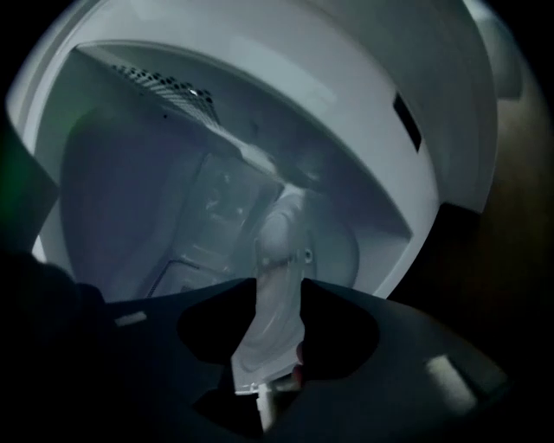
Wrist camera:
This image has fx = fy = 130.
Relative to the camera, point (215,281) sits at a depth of 28.1cm.
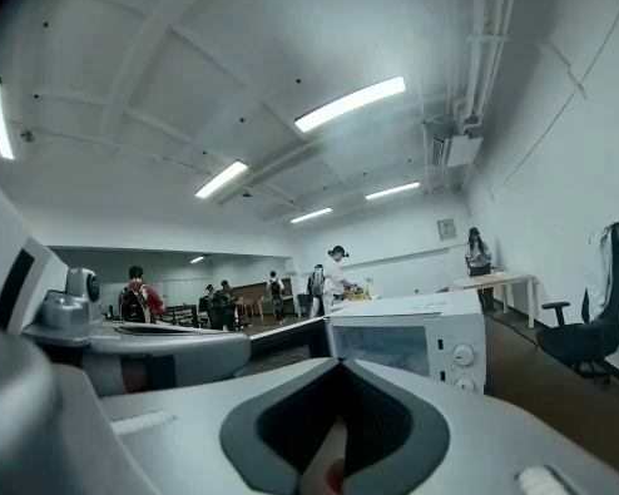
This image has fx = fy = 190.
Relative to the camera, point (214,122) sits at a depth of 269.0cm.
